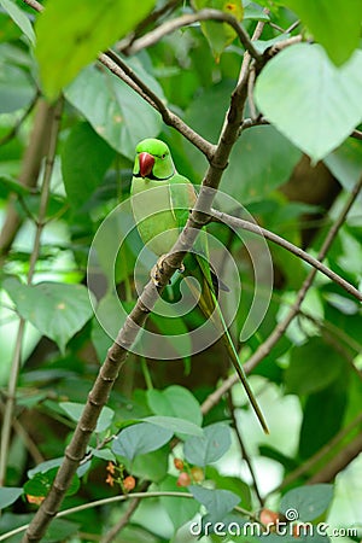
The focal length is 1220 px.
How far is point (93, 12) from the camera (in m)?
0.821
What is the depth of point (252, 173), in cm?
184.6
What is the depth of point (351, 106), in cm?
86.3
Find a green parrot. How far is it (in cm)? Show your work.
Position in the image: (167, 232)
Edges: (138, 145), (266, 432)
Apparent span = √((266 − 138)² + (432 − 145)²) = 314 px
Actual span ≈ 37.0 cm
Depth = focal length × actual span ÷ apparent span = 1220 × 37.0 ÷ 314 = 143.8 cm
